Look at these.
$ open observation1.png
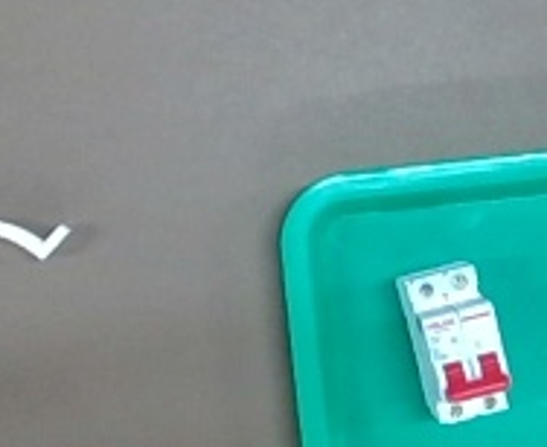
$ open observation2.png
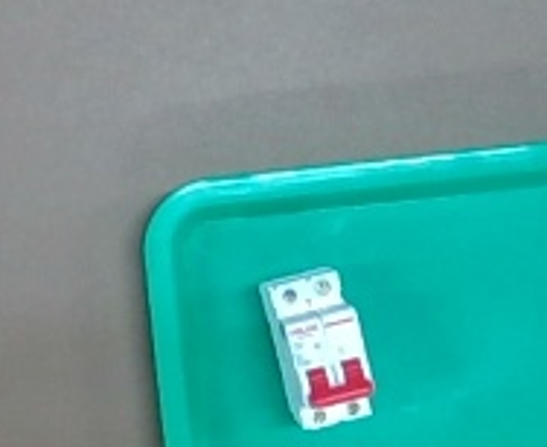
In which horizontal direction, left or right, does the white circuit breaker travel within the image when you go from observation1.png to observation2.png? left
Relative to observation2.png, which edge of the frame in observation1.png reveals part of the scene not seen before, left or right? left
